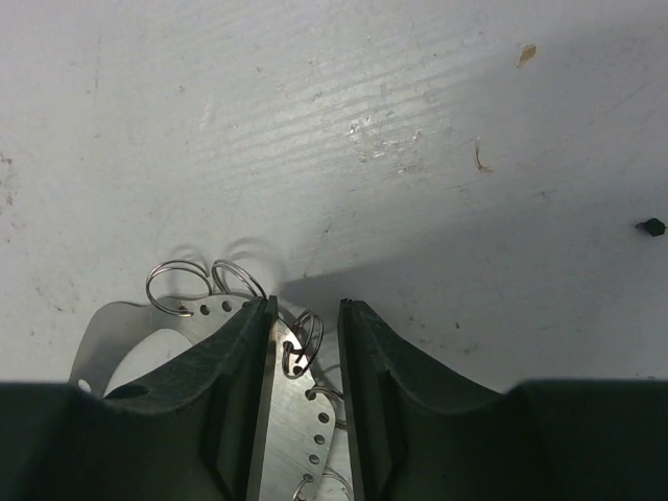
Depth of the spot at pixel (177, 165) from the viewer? 155 mm or so.
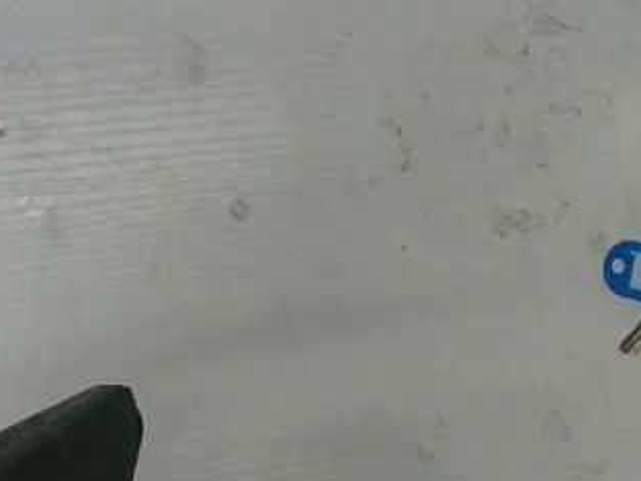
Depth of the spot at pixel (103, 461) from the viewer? 139 mm or so.
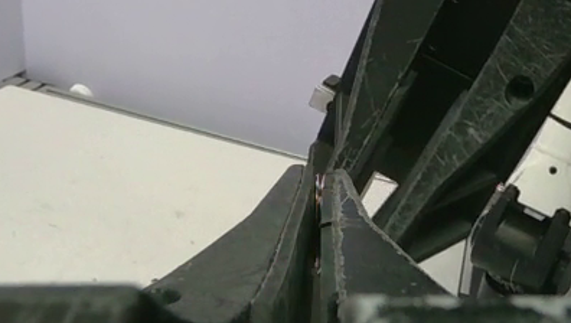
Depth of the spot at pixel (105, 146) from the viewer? 849 mm or so.
